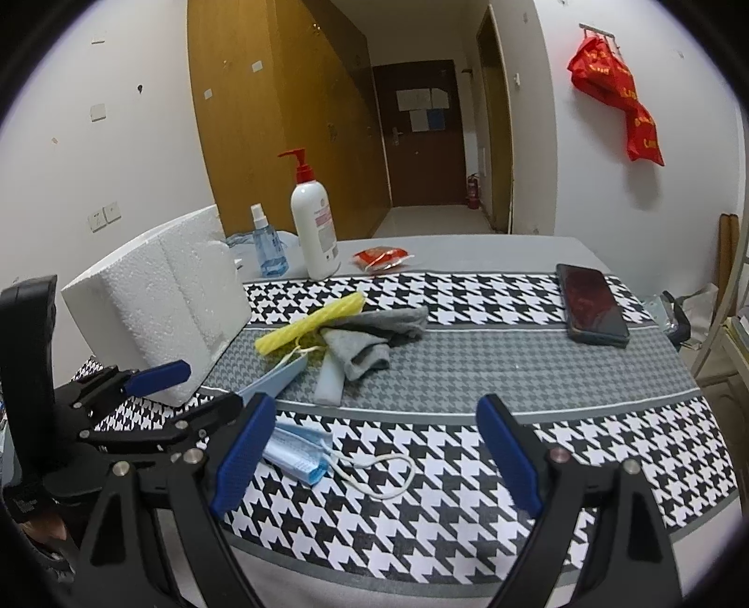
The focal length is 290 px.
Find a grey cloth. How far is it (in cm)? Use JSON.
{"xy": [360, 340], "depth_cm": 24.2}
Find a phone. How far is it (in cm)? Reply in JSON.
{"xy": [594, 313], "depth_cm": 24.8}
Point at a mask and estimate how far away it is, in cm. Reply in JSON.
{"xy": [303, 452], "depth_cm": 17.1}
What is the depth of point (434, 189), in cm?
348.2
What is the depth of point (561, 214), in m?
1.030
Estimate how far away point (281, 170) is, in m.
1.302
